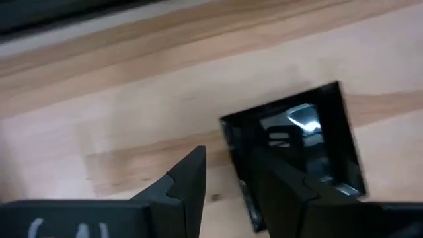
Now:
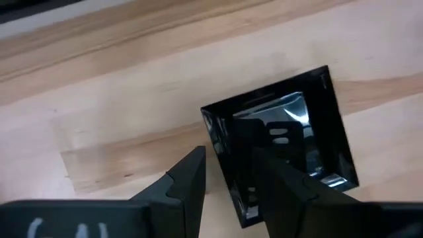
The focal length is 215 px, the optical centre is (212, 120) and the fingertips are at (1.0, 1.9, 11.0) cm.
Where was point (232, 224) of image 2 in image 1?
[245, 229]
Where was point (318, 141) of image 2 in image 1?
[328, 151]
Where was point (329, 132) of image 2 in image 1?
[340, 143]
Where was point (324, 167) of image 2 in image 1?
[333, 176]
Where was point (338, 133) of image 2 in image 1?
[347, 144]
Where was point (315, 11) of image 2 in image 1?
[327, 29]
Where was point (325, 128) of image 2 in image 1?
[336, 139]
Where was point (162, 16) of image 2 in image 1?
[182, 30]
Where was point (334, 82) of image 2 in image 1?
[345, 95]
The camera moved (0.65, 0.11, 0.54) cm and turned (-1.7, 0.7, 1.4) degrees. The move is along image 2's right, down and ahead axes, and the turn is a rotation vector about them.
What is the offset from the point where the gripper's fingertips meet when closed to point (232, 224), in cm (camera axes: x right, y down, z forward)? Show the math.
In image 1: (245, 229)
Lens distortion: small, but the point shifts too little to triangulate reliably
Depth ≈ 11.3 cm
Right of the camera = (x - centre x) · depth / focal length = (232 - 212) · 11.3 / 215 = 1.1 cm
Down from the camera = (y - centre y) · depth / focal length = (224 - 120) · 11.3 / 215 = 5.5 cm
From the fingertips = (right, down, depth) - fingertips = (1.1, 5.5, 11.3) - (1.0, 1.9, 11.0) = (0.1, 3.6, 0.3) cm
Between the fingers? no
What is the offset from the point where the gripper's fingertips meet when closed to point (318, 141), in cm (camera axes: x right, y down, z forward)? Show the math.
In image 1: (328, 151)
Lens distortion: small
Corrected for the turn = (328, 151) rotated by (1.7, -0.7, -1.4) degrees = (325, 142)
Shift in x = 325 - 318 = 7 px, too small to triangulate
Depth ≈ 10.2 cm
Right of the camera = (x - centre x) · depth / focal length = (318 - 212) · 10.2 / 215 = 5.0 cm
Down from the camera = (y - centre y) · depth / focal length = (141 - 120) · 10.2 / 215 = 1.0 cm
From the fingertips = (right, down, depth) - fingertips = (5.0, 1.0, 10.2) - (1.0, 1.9, 11.0) = (4.0, -0.9, -0.8) cm
Between the fingers? maybe
